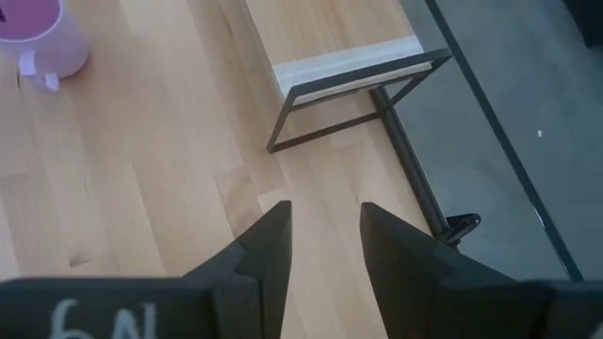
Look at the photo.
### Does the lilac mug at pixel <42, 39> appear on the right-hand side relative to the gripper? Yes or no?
no

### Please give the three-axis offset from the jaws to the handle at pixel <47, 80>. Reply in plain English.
12.8 in to the left, 1.1 in up and 11.5 in forward in the hand's frame.

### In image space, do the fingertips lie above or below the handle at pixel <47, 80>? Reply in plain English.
In the picture, the fingertips are below the handle at pixel <47, 80>.

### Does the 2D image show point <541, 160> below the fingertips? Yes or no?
No.

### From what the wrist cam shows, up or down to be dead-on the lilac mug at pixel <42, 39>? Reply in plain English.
The gripper should go up.

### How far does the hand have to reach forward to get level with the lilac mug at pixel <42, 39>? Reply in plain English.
10.3 in in the pointing direction.

